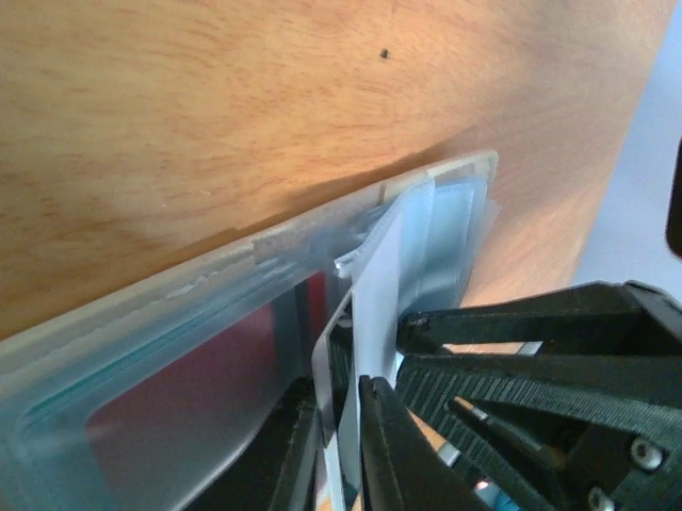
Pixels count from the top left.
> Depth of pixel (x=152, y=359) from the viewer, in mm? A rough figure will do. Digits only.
71
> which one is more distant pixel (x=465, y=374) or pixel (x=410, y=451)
pixel (x=465, y=374)
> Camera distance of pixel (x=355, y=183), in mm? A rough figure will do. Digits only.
105
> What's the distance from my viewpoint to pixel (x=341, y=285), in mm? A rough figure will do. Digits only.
97
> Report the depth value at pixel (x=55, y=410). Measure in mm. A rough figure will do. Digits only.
61
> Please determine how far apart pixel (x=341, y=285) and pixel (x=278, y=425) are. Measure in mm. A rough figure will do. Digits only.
36
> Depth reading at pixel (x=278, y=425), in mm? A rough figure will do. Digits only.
69
